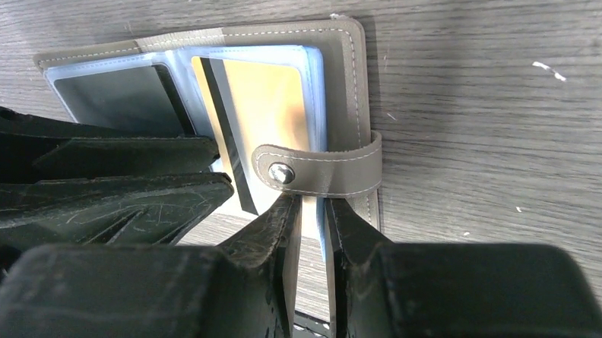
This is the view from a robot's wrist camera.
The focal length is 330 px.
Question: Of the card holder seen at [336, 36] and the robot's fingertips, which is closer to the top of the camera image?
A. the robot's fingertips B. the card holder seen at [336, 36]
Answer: B

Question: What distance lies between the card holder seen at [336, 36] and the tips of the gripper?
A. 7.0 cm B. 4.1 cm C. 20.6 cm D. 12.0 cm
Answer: A

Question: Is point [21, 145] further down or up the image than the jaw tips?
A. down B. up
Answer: B

